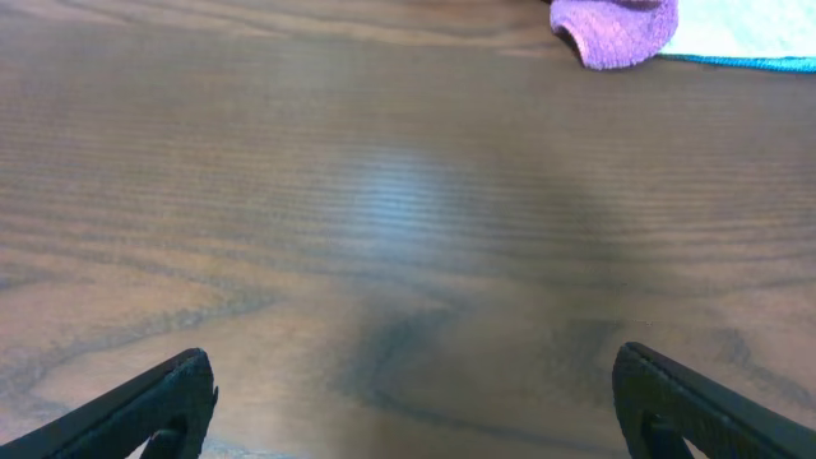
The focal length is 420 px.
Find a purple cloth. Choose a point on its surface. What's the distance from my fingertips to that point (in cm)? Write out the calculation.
Where the fingertips would meet: at (403, 379), depth ≈ 9.5 cm
Purple cloth: at (619, 29), depth ≈ 26.2 cm
Forward = object depth - fingertip depth = 26.2 - 9.5 = 16.7 cm
Right of the fingertips ≈ 13.7 cm
Down from the fingertips ≈ -16.1 cm
Straight-line distance = √(forward² + right² + down²) = √(16.7² + 13.7² + (-16.1)²) = 26.9 cm
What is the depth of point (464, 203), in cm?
22.0
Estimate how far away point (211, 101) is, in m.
0.245
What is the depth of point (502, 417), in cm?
17.1
